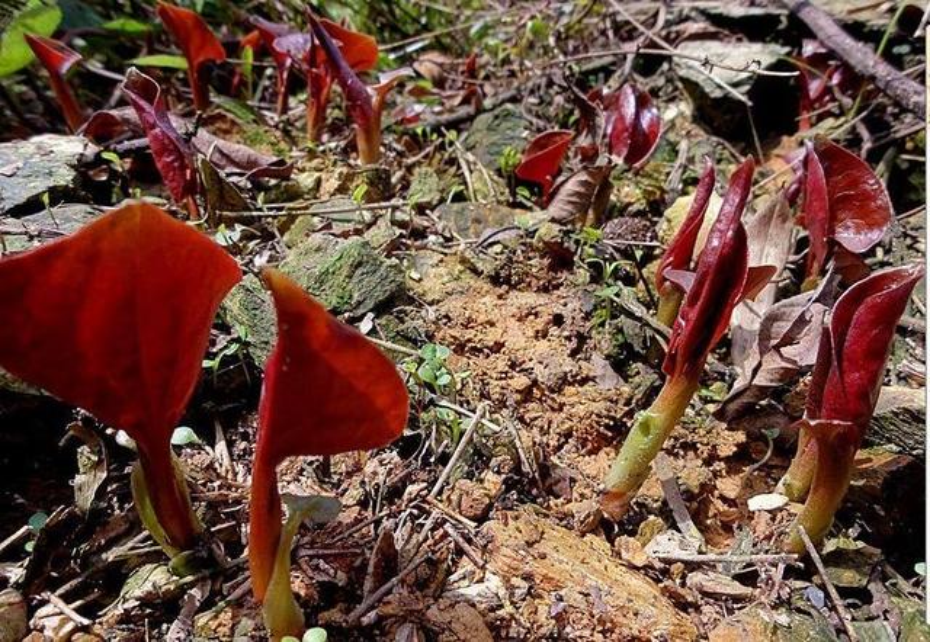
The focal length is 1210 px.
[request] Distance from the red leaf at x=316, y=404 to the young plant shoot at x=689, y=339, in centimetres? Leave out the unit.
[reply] 13.9
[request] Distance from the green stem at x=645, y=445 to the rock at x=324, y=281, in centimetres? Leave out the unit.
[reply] 13.6
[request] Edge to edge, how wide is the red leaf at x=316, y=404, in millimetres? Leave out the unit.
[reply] 37
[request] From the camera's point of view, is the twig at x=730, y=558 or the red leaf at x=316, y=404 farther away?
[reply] twig
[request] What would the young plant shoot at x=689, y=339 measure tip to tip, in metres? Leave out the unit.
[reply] 0.124
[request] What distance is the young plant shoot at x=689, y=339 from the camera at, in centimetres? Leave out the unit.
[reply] 39.0
